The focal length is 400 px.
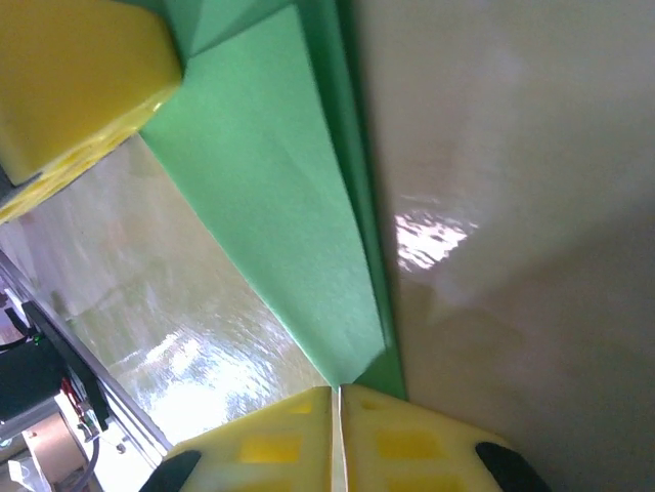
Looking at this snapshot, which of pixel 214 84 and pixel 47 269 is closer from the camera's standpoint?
pixel 214 84

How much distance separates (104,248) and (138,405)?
131 millimetres

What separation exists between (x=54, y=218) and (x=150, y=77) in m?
0.195

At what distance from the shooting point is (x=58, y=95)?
0.072 m

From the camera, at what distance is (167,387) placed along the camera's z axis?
7.74 inches

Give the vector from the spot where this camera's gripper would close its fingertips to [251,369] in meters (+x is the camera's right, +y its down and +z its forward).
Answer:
(-0.026, 0.002, 0.031)

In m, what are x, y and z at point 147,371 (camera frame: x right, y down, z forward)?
(-0.098, 0.067, 0.212)

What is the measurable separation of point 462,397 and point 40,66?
0.094 metres

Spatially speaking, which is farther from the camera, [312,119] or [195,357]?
[195,357]

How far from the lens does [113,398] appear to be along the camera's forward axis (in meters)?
0.316

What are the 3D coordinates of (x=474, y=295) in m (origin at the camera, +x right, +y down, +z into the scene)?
(0.022, 0.007, 0.061)

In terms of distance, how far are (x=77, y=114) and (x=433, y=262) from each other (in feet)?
0.231

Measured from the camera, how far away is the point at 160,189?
0.122 metres

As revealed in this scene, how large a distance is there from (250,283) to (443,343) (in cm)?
5.5

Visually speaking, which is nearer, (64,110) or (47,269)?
(64,110)

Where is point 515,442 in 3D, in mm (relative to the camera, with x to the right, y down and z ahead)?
(31, 33, 66)

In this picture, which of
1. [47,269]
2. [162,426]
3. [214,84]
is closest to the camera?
[214,84]

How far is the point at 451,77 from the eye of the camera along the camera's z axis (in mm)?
52

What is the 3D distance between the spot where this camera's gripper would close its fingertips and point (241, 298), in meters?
0.039

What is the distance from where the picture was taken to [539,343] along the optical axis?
5.7cm

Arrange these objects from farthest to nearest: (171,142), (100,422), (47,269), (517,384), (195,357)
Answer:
(100,422), (47,269), (195,357), (171,142), (517,384)

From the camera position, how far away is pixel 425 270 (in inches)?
2.58

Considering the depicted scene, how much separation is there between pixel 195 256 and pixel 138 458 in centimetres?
29.9

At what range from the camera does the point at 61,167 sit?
8.0 cm

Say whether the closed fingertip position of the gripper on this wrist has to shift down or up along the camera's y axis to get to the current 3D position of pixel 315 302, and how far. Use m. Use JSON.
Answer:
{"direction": "up", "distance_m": 0.024}

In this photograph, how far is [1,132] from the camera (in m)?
0.067

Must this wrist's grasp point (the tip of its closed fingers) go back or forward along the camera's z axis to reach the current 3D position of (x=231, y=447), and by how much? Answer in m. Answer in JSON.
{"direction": "back", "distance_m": 0.027}
